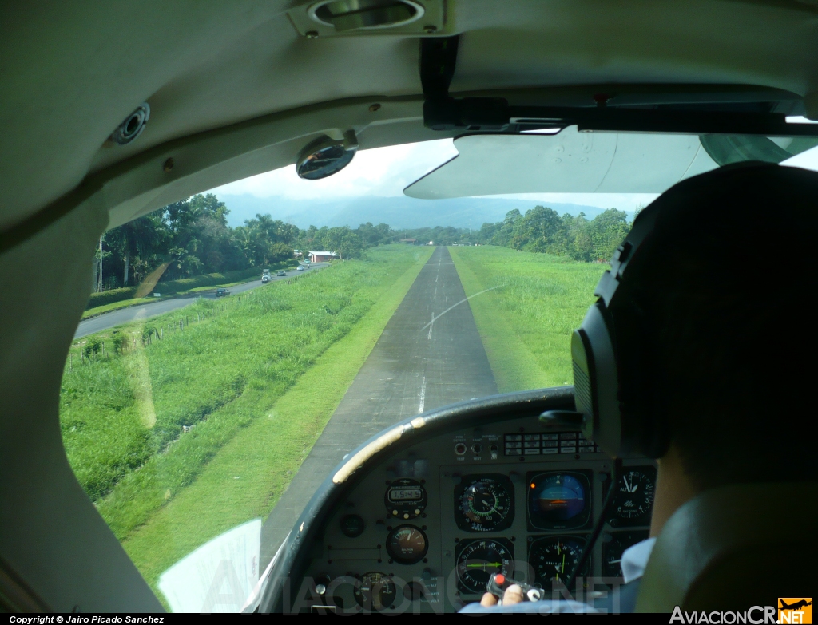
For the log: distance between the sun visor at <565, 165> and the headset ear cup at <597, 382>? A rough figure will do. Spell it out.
Forty-three centimetres
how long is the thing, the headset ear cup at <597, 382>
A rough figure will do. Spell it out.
Ten centimetres
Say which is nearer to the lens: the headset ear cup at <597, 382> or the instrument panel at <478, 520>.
The headset ear cup
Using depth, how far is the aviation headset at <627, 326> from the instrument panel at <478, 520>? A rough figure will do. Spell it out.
Fifty-nine centimetres
